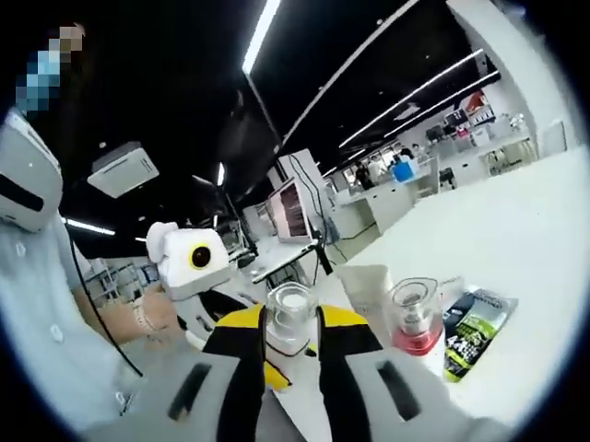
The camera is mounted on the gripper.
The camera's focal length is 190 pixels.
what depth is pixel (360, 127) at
Estimated at 177.8 in.
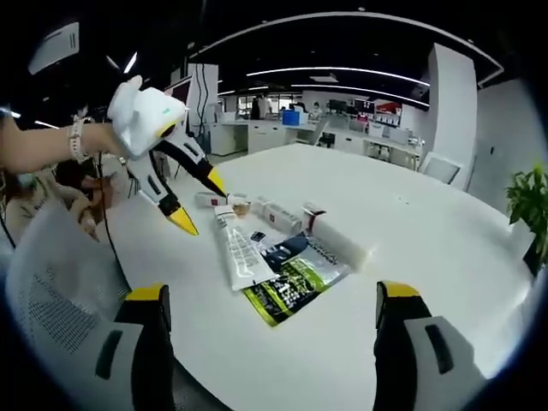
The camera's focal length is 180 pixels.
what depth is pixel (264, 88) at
Estimated at 188.2 in.
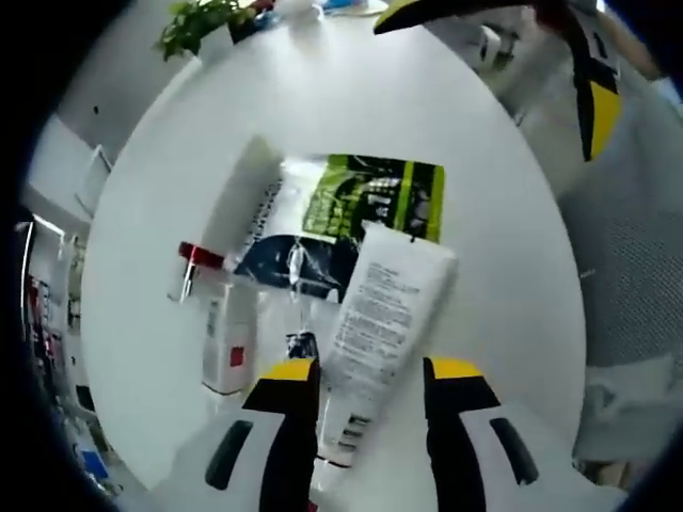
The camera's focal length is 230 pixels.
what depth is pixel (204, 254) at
Estimated at 5.5 in.
